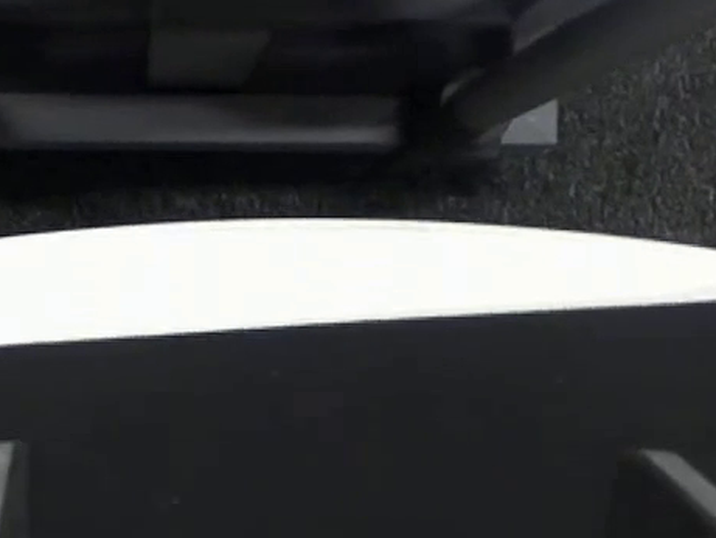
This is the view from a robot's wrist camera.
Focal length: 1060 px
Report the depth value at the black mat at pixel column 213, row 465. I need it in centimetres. Approximately 24.2 centimetres
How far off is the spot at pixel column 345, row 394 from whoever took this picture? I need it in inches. Approximately 9.8 inches
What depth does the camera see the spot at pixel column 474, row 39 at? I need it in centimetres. Approximately 95.5 centimetres
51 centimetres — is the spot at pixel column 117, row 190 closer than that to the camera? No
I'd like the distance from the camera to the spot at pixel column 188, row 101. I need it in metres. Approximately 0.908 metres
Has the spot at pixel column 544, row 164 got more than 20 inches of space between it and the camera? Yes
